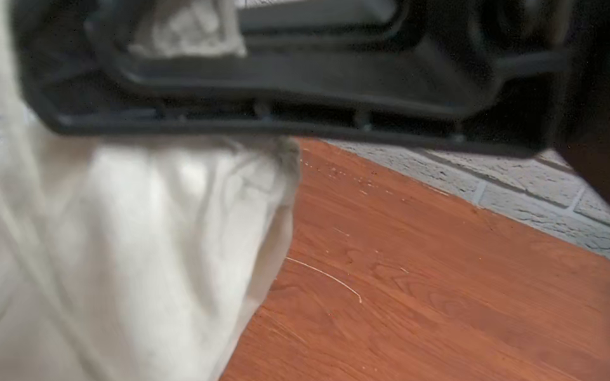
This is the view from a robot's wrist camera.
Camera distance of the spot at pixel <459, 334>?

365 millimeters.

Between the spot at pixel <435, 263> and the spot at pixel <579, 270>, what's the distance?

180 millimeters.

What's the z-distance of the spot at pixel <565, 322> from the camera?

401 millimeters.

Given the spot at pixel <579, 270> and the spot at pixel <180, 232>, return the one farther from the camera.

The spot at pixel <579, 270>.

